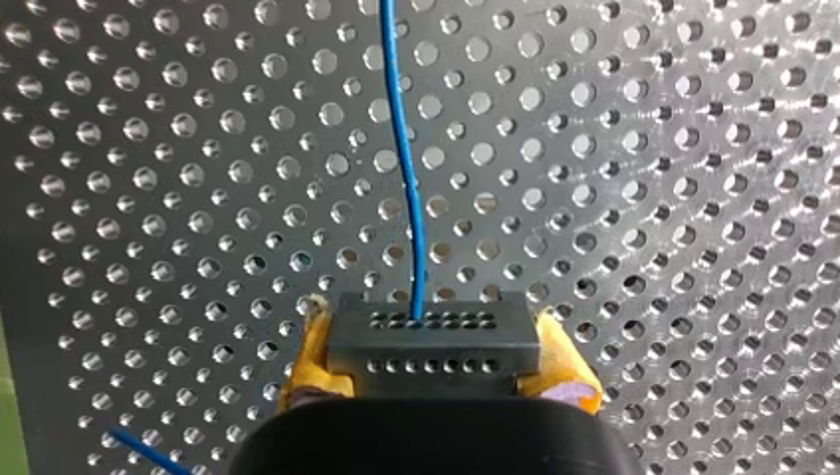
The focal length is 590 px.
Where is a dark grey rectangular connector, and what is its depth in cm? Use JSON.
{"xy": [456, 353], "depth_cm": 11.6}
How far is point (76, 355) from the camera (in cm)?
26.9
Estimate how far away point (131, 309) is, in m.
0.26
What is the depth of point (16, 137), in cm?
24.6
